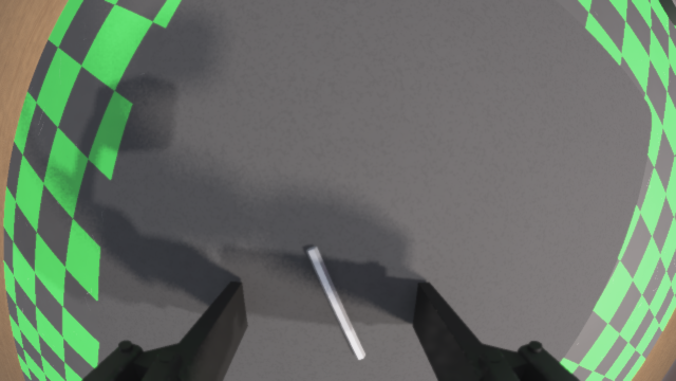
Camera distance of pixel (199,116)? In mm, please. about 107 millimetres
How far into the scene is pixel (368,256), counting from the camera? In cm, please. about 11.5 centimetres
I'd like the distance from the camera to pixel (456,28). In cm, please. about 10.4 centimetres
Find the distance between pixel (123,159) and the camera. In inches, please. about 4.3 inches
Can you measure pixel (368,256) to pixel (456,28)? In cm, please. about 10.9 centimetres
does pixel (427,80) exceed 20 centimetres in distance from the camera no
